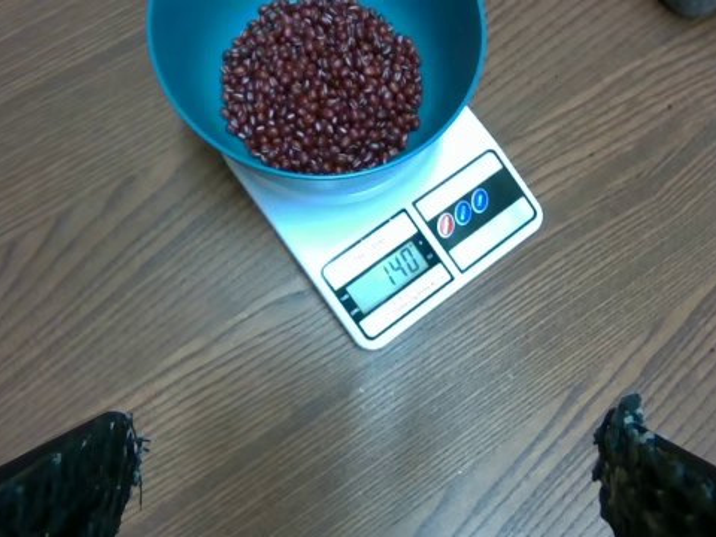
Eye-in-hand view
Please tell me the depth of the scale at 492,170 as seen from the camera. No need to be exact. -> 32 cm
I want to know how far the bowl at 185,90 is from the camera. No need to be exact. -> 25 cm
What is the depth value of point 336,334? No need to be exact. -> 31 cm
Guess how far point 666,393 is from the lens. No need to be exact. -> 32 cm
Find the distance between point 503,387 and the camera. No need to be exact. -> 31 cm
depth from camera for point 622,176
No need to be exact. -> 34 cm
